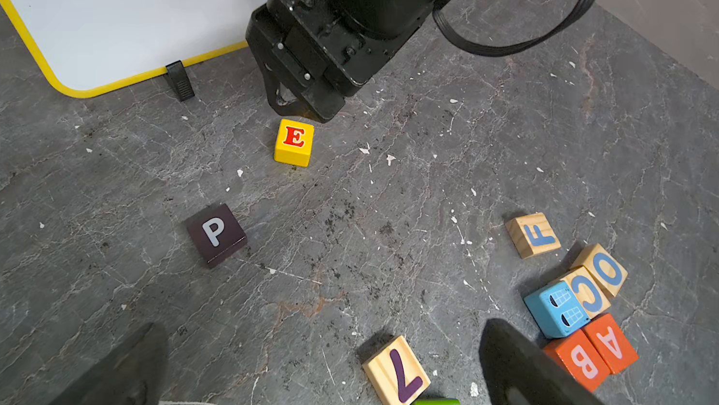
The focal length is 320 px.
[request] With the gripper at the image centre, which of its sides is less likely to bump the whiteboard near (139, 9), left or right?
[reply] right
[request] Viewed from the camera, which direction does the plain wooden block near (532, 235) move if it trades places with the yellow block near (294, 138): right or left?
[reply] left
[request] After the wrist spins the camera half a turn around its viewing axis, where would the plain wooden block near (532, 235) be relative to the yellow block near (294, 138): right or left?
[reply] left
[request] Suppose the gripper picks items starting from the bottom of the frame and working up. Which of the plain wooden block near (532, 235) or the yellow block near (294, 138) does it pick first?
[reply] the plain wooden block
